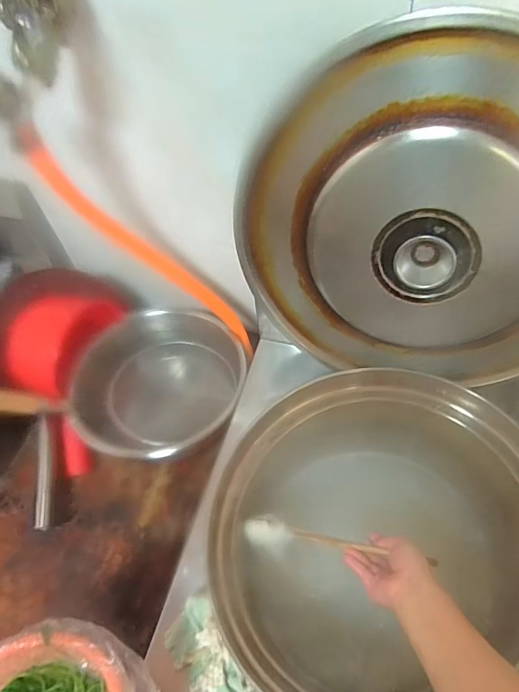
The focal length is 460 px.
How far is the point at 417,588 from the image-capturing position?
18.94 inches

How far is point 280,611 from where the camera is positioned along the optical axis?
2.341 ft

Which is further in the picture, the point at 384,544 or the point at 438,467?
the point at 438,467

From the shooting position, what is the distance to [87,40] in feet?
2.048

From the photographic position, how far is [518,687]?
0.338 meters

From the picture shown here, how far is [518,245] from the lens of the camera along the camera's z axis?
1.630ft

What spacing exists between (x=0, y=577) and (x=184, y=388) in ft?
1.334

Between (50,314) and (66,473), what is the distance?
26.6 cm

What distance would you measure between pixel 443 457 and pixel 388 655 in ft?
1.052

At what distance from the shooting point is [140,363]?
2.734ft

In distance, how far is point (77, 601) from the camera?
682 millimetres

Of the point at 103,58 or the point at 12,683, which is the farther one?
the point at 103,58

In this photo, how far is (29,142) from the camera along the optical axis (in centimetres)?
59.2

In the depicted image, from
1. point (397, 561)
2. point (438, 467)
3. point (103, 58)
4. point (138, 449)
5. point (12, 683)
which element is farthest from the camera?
point (138, 449)

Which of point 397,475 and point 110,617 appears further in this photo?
point 397,475

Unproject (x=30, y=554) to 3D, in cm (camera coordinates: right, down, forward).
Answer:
(-36.1, 34.2, 75.0)

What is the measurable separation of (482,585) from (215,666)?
43.4 centimetres

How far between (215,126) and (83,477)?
594 mm

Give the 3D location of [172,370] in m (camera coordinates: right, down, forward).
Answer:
(-0.149, 0.052, 0.846)

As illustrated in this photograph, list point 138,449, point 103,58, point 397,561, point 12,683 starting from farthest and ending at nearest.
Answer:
point 138,449
point 103,58
point 397,561
point 12,683

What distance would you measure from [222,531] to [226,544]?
1.8 cm

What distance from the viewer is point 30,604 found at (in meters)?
0.701

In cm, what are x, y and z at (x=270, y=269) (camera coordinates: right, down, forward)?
(1.9, -9.4, 62.4)
